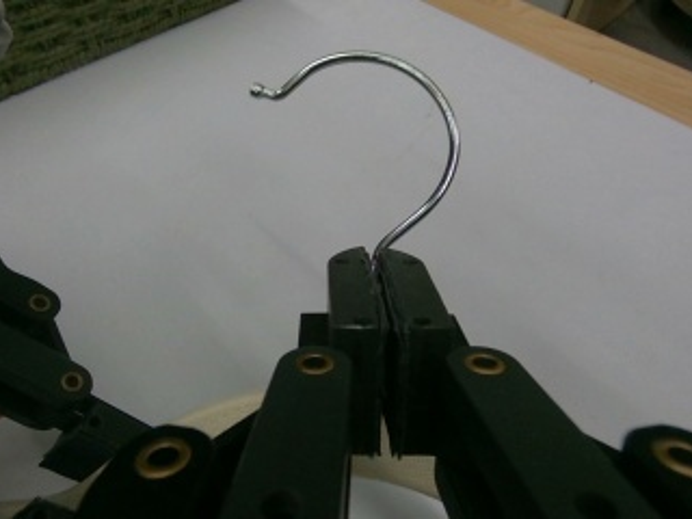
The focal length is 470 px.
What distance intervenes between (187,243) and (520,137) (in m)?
0.179

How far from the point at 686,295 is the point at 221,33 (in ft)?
0.966

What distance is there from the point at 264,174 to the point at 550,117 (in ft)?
0.526

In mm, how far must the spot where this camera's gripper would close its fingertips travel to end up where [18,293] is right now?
87

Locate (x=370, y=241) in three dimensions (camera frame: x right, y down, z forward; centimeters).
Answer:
(1.1, -0.8, 20.9)

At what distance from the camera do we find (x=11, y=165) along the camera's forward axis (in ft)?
0.751

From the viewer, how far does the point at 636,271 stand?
204 mm

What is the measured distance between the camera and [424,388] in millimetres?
73

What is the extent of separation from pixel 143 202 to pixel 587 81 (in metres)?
0.260

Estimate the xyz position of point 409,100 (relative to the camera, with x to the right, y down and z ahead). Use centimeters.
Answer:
(3.6, -9.0, 26.8)

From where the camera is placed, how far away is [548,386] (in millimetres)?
173

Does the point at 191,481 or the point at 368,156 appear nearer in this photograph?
the point at 191,481

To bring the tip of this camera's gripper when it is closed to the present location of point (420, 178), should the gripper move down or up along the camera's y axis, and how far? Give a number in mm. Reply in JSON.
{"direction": "up", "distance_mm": 46}

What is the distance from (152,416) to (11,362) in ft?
0.211

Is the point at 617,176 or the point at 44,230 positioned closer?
the point at 44,230

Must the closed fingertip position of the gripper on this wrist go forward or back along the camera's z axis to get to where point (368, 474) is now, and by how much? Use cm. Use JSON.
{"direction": "forward", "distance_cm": 3.0}

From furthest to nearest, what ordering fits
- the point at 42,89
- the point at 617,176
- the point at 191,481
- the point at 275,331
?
the point at 42,89 → the point at 617,176 → the point at 275,331 → the point at 191,481

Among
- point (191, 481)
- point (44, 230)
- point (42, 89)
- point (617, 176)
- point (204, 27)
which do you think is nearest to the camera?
point (191, 481)

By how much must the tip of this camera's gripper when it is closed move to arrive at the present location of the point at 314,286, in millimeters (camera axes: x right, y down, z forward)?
(-19, 5, 82)

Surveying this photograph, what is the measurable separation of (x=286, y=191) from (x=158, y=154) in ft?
0.234

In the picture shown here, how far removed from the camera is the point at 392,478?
0.143 meters

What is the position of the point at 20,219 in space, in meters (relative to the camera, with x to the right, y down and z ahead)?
(-0.149, -0.018, 0.210)

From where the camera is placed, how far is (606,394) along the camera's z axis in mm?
172

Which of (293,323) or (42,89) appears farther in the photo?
(42,89)

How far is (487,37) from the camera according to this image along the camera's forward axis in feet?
1.014

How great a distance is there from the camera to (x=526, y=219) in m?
0.219

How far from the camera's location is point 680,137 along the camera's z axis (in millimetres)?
255
